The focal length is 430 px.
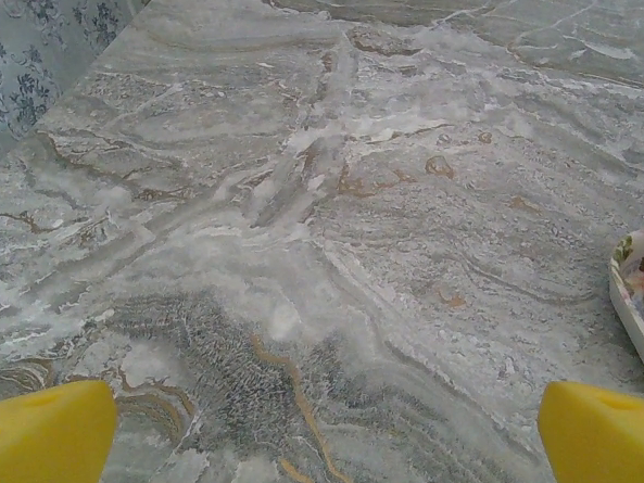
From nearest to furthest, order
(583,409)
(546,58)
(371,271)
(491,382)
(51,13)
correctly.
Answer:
1. (583,409)
2. (491,382)
3. (371,271)
4. (546,58)
5. (51,13)

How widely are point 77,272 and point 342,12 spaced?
0.255 m

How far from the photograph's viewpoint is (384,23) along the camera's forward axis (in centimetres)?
30.0

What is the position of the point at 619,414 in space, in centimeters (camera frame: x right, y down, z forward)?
(5.1, 3.0, 7.2)

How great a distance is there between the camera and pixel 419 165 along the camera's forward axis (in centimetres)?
21.1

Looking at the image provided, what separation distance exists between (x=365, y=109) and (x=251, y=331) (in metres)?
0.144

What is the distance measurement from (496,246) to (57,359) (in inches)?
7.09

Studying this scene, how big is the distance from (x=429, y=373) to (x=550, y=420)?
6.1cm

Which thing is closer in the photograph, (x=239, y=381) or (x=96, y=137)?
(x=239, y=381)

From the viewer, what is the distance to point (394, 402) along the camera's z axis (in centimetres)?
14.3

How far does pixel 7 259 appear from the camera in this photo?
0.621ft

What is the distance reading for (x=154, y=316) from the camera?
168 millimetres

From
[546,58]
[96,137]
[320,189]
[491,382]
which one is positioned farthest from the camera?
[546,58]

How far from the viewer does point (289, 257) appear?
18.1 centimetres

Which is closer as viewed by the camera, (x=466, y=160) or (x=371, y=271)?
(x=371, y=271)

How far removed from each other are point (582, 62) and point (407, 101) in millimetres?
115

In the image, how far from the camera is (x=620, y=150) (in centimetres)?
21.0

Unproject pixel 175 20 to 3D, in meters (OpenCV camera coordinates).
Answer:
(-0.111, -0.168, 0.322)

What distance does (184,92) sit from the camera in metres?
0.262

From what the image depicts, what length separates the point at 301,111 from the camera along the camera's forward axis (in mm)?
243

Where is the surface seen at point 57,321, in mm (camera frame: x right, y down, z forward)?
(-106, 32, 168)

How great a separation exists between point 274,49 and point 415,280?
7.80 inches
